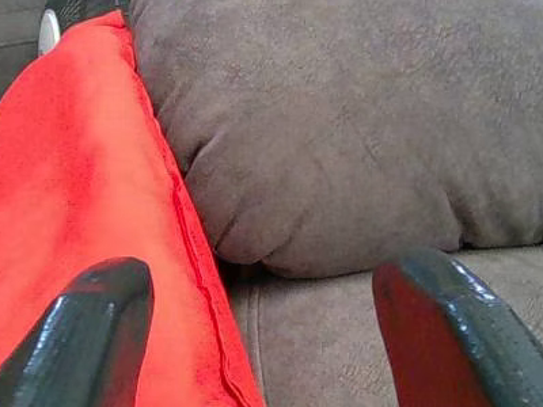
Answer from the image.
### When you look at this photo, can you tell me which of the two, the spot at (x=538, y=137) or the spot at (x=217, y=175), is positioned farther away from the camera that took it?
spot at (x=538, y=137)

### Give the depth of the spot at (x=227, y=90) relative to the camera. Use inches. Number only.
11.0

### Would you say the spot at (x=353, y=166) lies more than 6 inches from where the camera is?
yes

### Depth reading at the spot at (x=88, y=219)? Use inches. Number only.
8.6

